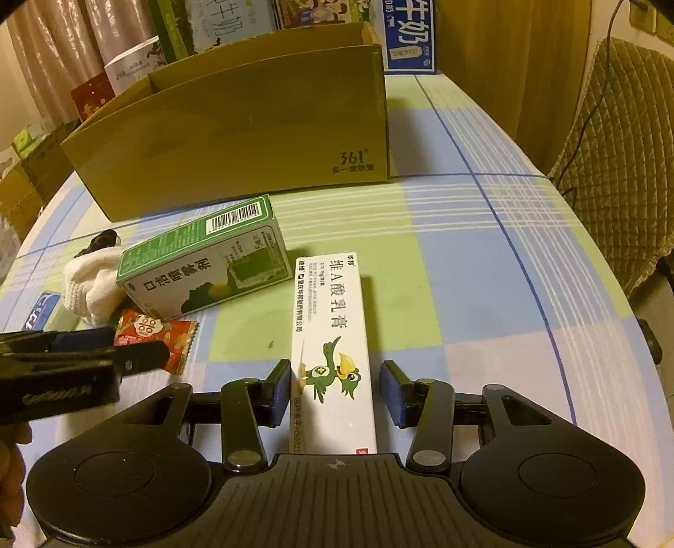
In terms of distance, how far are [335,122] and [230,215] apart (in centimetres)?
11.5

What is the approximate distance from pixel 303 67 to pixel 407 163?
148 millimetres

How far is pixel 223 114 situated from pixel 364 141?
0.119 metres

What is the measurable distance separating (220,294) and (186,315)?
0.034 meters

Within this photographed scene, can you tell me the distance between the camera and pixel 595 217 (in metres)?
0.540

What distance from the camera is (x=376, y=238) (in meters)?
0.237

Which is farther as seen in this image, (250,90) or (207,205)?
(207,205)

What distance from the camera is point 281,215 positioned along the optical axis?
0.269 meters

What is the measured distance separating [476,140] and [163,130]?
0.331m

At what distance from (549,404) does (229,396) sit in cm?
16.8

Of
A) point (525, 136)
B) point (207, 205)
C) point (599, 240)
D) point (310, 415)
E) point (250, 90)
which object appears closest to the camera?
point (310, 415)

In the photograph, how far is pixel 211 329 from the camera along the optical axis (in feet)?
0.676

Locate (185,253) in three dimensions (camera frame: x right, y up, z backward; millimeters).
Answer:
(-92, 24, -178)

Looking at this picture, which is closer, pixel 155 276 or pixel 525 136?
pixel 155 276

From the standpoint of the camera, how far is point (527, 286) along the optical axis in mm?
192

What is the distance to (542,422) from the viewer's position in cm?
6.5

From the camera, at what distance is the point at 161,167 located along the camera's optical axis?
0.834 ft

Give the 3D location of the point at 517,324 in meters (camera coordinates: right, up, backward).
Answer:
(0.116, -0.021, -0.177)

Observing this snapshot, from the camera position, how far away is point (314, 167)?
10.34 inches

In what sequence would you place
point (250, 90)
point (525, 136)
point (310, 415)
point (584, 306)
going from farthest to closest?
1. point (525, 136)
2. point (250, 90)
3. point (584, 306)
4. point (310, 415)

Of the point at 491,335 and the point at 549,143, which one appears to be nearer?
the point at 491,335

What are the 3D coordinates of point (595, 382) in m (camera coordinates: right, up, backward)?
(0.163, -0.057, -0.142)

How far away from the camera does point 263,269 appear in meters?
0.208
